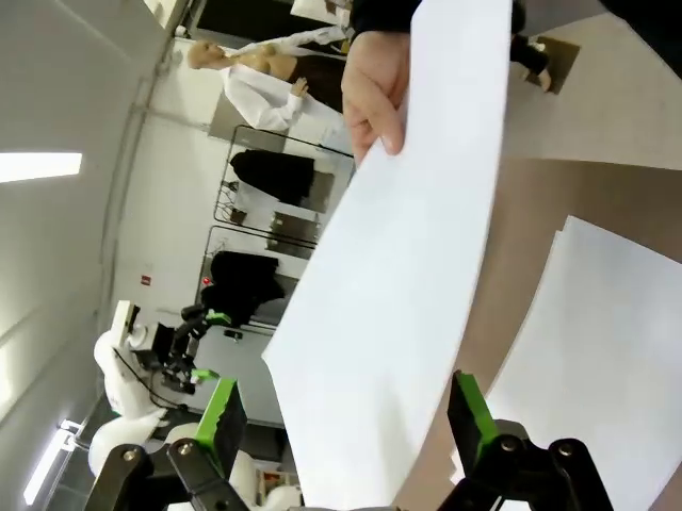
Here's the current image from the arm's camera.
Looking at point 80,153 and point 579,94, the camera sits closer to point 579,94.
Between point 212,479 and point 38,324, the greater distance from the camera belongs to point 38,324.
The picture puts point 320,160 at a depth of 419cm.
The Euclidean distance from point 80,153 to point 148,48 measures 146cm.
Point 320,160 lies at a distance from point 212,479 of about 430cm.
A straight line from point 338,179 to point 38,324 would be 343cm long.
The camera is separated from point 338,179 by 430cm.
